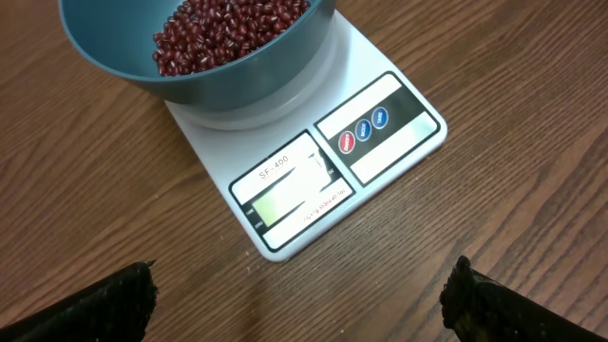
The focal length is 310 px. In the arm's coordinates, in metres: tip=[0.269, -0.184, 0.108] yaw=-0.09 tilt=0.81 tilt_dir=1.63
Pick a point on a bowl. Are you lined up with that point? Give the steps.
Bowl: pixel (238, 80)
Spot straight below the gripper: (331, 281)
Gap right in the image ≈ -0.037 m
Gap up in the image ≈ 0.094 m
Image right, in the arm's axes = (cos(yaw), sin(yaw)) = (cos(-0.09), sin(-0.09)) = (0.996, -0.090)
Image up, in the arm's axes = (-sin(yaw), cos(yaw)) = (0.090, 0.996)
Move = gap right × image right + gap up × image up = -0.037 × (0.996, -0.090) + 0.094 × (0.090, 0.996) = (-0.028, 0.097) m
Target = tip + move = (0.269, -0.184) + (-0.028, 0.097) = (0.241, -0.087) m
Length of the move = √((-0.028)² + 0.097²) = 0.101 m
Lined up (within 0.02 m)? 0.101 ≥ 0.02, so no
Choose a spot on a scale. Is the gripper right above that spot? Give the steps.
Scale: pixel (332, 161)
Spot straight below the gripper: (331, 281)
Gap right in the image ≈ 0.004 m
Gap up in the image ≈ 0.076 m
Image right, in the arm's axes = (cos(yaw), sin(yaw)) = (cos(-0.09), sin(-0.09)) = (0.996, -0.090)
Image up, in the arm's axes = (-sin(yaw), cos(yaw)) = (0.090, 0.996)
Move = gap right × image right + gap up × image up = 0.004 × (0.996, -0.090) + 0.076 × (0.090, 0.996) = (0.011, 0.075) m
Target = tip + move = (0.269, -0.184) + (0.011, 0.075) = (0.280, -0.109) m
Length of the move = √(0.011² + 0.075²) = 0.076 m
Lined up (within 0.02 m)? 0.076 ≥ 0.02, so no
